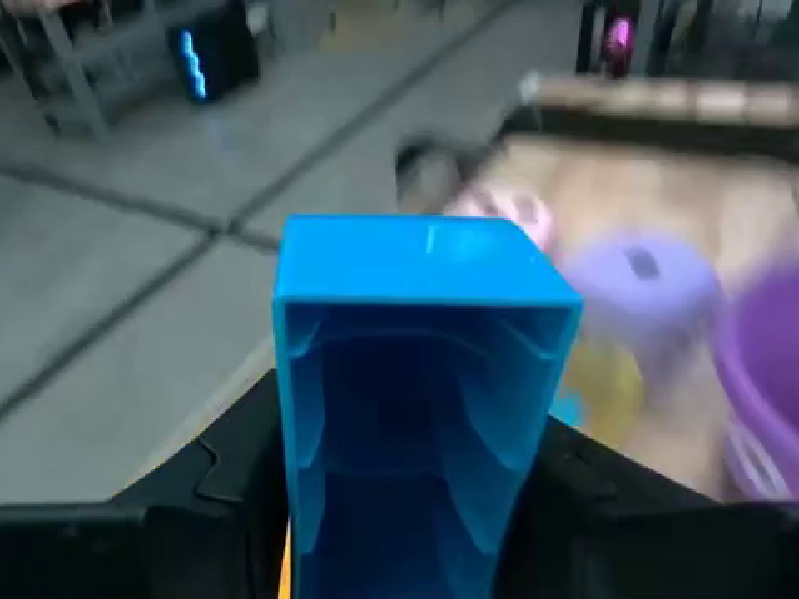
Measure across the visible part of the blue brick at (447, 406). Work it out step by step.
True size ≈ 3.3 cm
Opposite edges: (280, 406), (548, 406)
Size in the image = 548 − 280 = 268 px
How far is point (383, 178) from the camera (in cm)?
235.4
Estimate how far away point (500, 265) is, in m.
0.07
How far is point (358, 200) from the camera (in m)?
2.25
